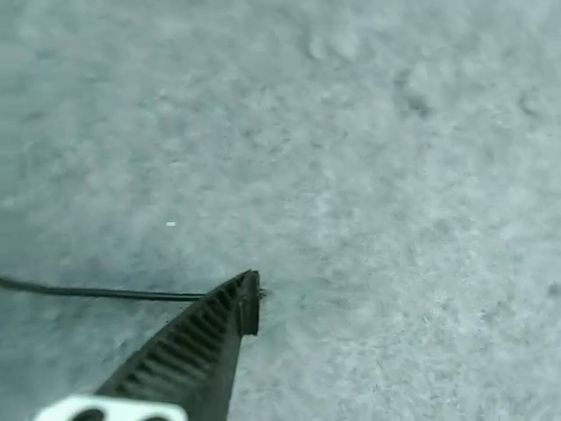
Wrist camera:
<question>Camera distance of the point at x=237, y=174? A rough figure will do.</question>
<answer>0.17 m.</answer>
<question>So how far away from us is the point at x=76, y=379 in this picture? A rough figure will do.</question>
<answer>0.17 m.</answer>
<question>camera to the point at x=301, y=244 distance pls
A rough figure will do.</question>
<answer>0.17 m.</answer>
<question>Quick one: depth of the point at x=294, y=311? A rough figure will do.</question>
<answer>0.17 m.</answer>
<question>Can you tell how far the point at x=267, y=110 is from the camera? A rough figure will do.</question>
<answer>0.17 m.</answer>
